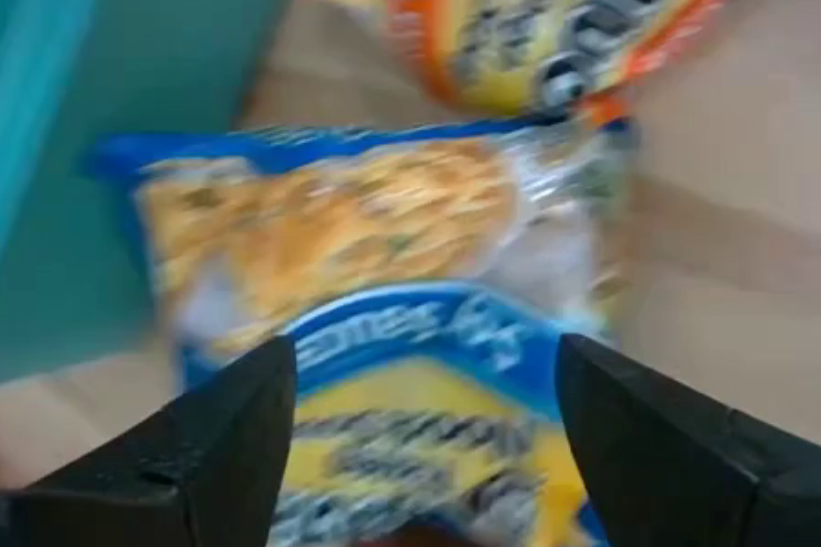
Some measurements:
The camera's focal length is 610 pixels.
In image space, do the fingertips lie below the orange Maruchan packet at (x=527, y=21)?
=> Yes.
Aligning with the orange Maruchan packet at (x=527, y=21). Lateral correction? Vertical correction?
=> Right by 1.9 cm and up by 6.0 cm.
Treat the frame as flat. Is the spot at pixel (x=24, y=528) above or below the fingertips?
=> Below.
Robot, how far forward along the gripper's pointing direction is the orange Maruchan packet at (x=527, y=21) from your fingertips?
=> 4.4 cm.
